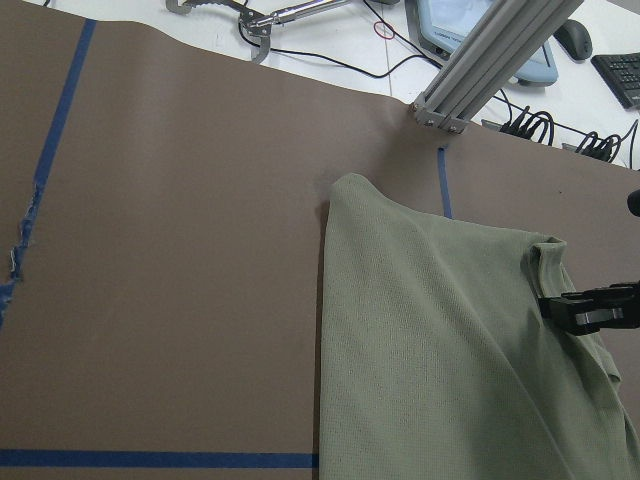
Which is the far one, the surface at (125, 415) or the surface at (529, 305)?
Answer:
surface at (529, 305)
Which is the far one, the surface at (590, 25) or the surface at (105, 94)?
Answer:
surface at (590, 25)
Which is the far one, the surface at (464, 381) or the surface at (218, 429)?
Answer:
surface at (464, 381)
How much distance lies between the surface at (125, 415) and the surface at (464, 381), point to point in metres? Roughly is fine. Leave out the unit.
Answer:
0.29
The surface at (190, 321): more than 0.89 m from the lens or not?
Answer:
No.
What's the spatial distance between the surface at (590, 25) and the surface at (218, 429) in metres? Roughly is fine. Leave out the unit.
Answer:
1.24
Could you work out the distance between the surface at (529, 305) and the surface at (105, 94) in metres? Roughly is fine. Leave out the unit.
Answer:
0.48
